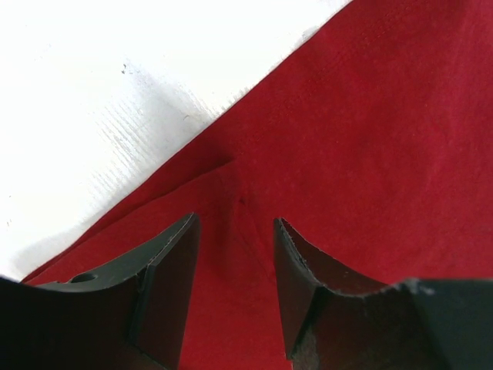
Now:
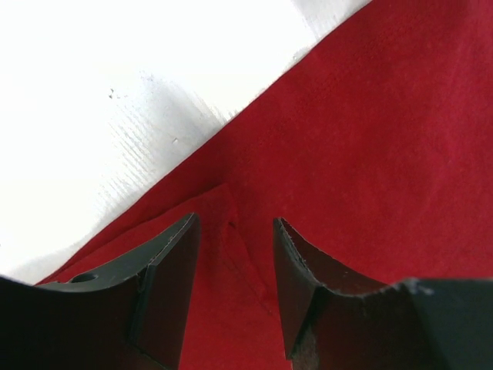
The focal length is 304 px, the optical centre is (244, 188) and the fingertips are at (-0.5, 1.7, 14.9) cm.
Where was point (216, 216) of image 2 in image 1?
[227, 192]
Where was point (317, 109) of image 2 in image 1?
[325, 88]
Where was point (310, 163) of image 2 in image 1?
[318, 141]
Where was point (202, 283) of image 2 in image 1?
[210, 260]
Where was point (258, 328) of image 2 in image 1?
[266, 305]
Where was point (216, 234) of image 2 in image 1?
[227, 210]
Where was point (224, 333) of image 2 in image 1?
[232, 310]
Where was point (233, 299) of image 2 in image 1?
[242, 275]
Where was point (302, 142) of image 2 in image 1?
[310, 121]
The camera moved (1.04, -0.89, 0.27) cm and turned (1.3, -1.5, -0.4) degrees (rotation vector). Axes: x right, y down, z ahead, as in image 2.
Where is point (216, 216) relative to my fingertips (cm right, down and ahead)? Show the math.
Match in image 1: (227, 192)
Lens distortion: small
With the camera's turn undone = (227, 192) rotated by (-1.3, 1.5, 0.4) degrees = (235, 199)
Shift in x = 235 - 216 = 19 px
Pixels from centre = 235 - 244 = -9 px
Depth = (focal length · move right - pixels from centre · move ahead) / shift = (304 · 1.04 - (-9) · 0.27) / 19 = (316.16 - (-2.43)) / 19 = 318.59 / 19 = 16.8 cm
Right of the camera = (x - centre x) · depth / focal length = (216 - 244) · 16.8 / 304 = -1.5 cm
Down from the camera = (y - centre y) · depth / focal length = (216 - 188) · 16.8 / 304 = 1.5 cm
Offset = (right, down, depth) - fingertips = (-1.5, 1.5, 16.8) - (-0.5, 1.7, 14.9) = (-1.0, -0.2, 1.9) cm
Would the fingertips close on that exact spot? maybe
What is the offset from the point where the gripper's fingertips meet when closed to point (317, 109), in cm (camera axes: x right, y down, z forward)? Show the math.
Match in image 1: (325, 88)
Lens distortion: small
With the camera's turn undone = (325, 88) rotated by (-1.3, 1.5, 0.4) degrees = (334, 95)
Shift in x = 334 - 317 = 17 px
Pixels from centre = 334 - 244 = 90 px
Depth = (focal length · move right - pixels from centre · move ahead) / shift = (304 · 1.04 - 90 · 0.27) / 17 = (316.16 - 24.3) / 17 = 291.86 / 17 = 17.2 cm
Right of the camera = (x - centre x) · depth / focal length = (317 - 244) · 17.2 / 304 = 4.1 cm
Down from the camera = (y - centre y) · depth / focal length = (109 - 188) · 17.2 / 304 = -4.5 cm
Offset = (right, down, depth) - fingertips = (4.1, -4.5, 17.2) - (-0.5, 1.7, 14.9) = (4.6, -6.2, 2.3) cm
Would the fingertips close on that exact spot? no
